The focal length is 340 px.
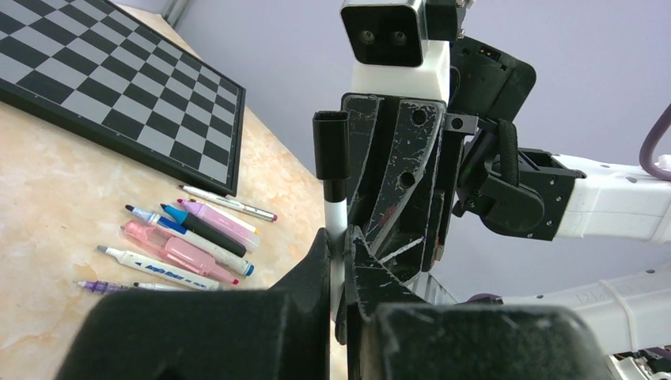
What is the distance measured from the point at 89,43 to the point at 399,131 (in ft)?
1.50

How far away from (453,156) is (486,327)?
176mm

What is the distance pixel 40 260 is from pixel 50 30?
0.30m

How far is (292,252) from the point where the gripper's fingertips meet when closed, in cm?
32.1

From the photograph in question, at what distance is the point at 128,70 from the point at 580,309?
1.937ft

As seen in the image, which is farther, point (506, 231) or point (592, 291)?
point (592, 291)

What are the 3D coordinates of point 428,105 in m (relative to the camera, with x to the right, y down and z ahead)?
(0.044, -0.043, 0.174)

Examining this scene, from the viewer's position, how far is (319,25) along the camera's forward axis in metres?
0.64

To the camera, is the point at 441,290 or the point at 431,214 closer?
the point at 431,214

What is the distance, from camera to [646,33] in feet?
1.63

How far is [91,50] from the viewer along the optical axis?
420mm

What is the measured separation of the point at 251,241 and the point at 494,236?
0.46 meters

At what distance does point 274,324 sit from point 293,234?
461mm

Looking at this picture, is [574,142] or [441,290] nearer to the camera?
[574,142]

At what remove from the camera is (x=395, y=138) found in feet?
0.58

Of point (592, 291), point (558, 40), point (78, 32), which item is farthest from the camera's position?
point (558, 40)

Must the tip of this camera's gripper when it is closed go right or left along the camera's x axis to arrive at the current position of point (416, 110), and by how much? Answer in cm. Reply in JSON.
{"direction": "right", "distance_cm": 3.9}

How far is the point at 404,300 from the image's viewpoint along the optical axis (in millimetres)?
74

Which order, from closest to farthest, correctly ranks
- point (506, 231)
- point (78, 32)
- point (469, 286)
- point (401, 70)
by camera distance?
1. point (401, 70)
2. point (506, 231)
3. point (78, 32)
4. point (469, 286)

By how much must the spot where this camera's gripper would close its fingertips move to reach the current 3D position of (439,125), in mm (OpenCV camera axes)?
(50, -52, 25)

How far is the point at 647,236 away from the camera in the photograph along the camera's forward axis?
0.27m

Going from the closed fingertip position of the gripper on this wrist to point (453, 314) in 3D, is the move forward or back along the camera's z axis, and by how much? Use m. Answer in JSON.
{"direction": "back", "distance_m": 0.116}

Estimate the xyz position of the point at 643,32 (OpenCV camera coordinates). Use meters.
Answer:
(0.443, -0.231, 0.496)

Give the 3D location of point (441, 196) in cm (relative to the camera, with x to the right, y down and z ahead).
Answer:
(5.8, 0.4, 19.7)

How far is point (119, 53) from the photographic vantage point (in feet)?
1.50

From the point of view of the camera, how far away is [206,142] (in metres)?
0.46

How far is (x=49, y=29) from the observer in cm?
39.4
